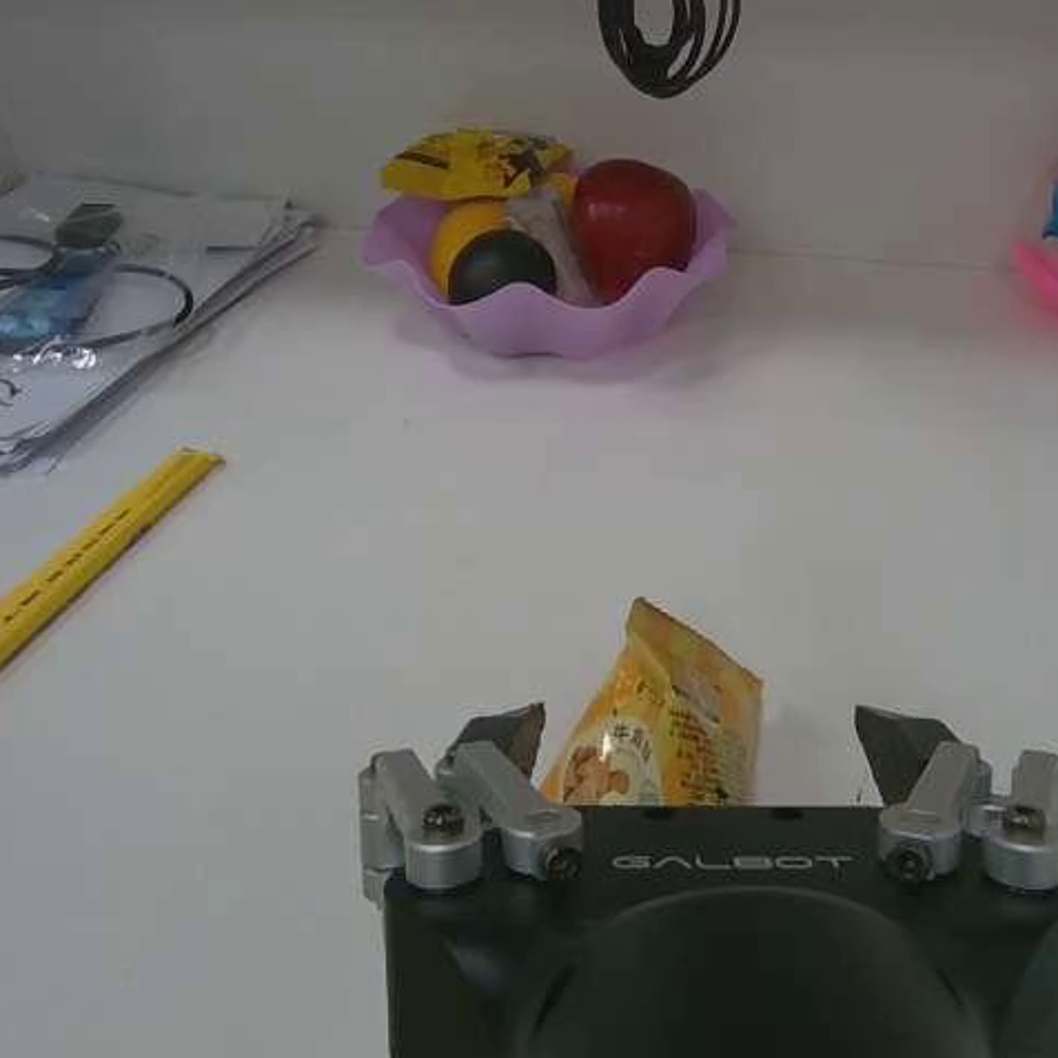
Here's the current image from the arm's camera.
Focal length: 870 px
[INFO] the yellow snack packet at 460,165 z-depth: 20.5 inches.
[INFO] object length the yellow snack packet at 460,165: 3.9 inches.
